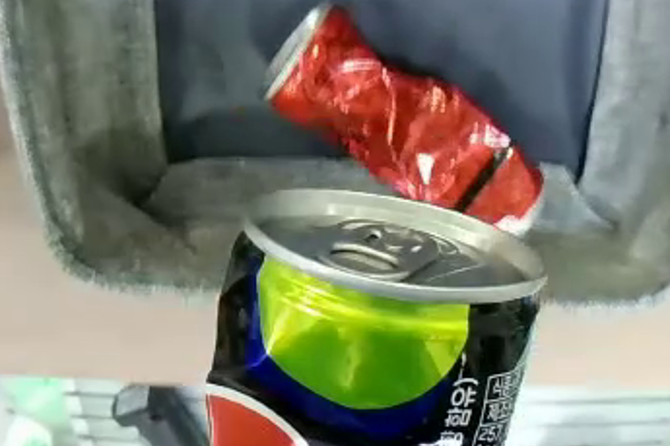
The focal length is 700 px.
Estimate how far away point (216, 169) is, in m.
0.350
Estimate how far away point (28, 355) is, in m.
0.417
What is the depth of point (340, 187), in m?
0.341
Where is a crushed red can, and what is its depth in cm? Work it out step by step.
Pixel: (412, 127)
Edges: (286, 44), (534, 213)
Size in the image = √((534 − 286)² + (213 − 44)²) = 300 px
Physical size ≈ 13.7 cm
Depth = focal length × physical size ÷ size in the image = 700 × 13.7 ÷ 300 = 32.0 cm
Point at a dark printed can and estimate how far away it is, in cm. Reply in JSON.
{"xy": [373, 328], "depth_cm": 11.5}
